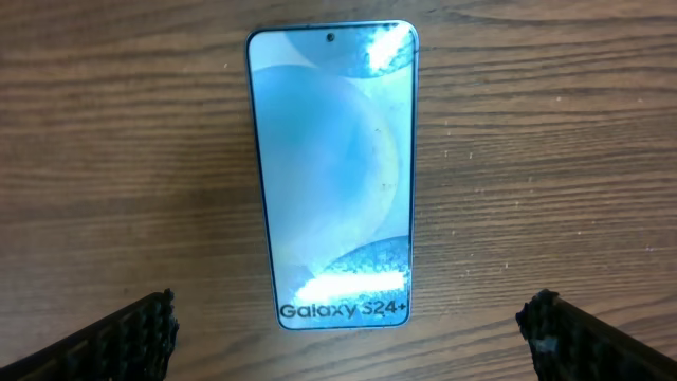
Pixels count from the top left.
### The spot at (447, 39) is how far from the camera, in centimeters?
15.7 cm

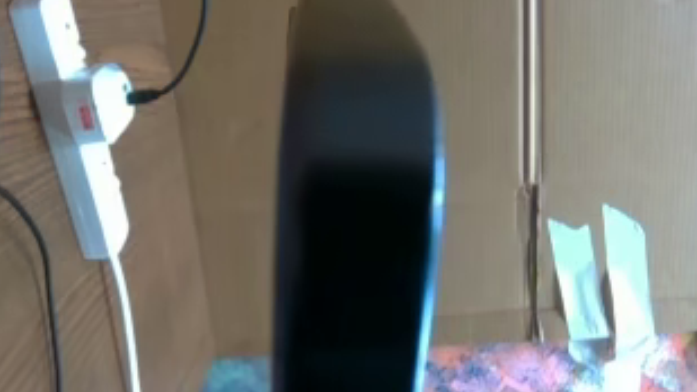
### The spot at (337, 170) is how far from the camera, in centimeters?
4.9 cm

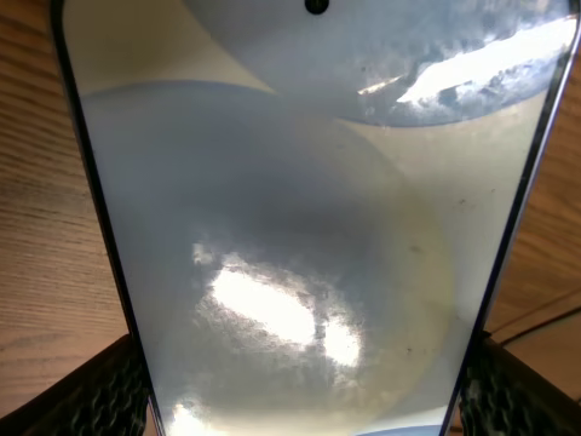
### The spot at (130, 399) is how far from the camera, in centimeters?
8.5 cm

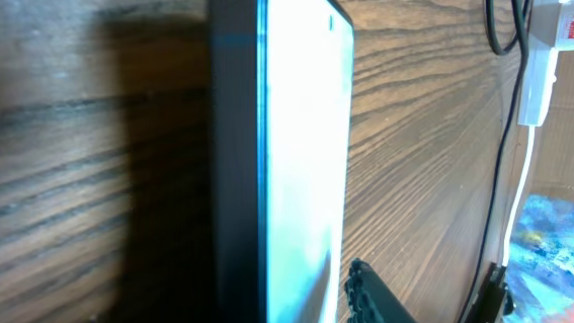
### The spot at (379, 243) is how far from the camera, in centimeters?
16.4 cm

